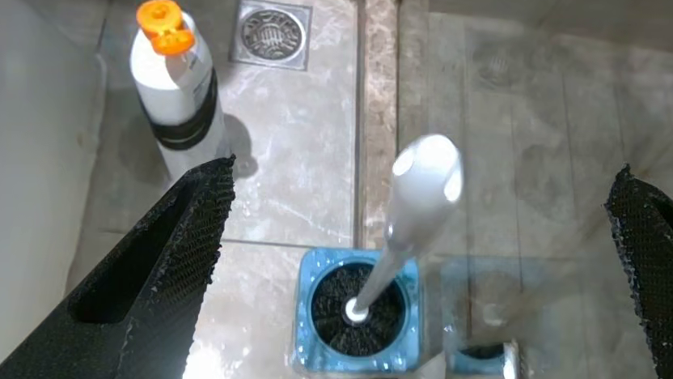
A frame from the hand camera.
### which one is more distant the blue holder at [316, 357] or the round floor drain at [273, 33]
round floor drain

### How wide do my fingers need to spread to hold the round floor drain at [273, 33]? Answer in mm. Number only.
81

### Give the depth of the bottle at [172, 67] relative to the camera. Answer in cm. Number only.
39.5

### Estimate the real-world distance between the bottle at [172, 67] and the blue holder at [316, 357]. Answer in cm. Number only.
25.1

